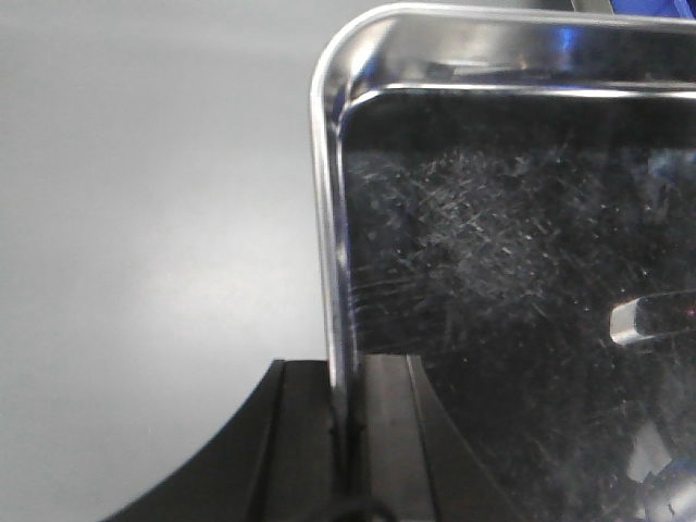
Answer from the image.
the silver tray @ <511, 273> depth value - 15.7 centimeters
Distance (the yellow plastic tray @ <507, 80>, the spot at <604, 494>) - can't see any yellow plastic tray
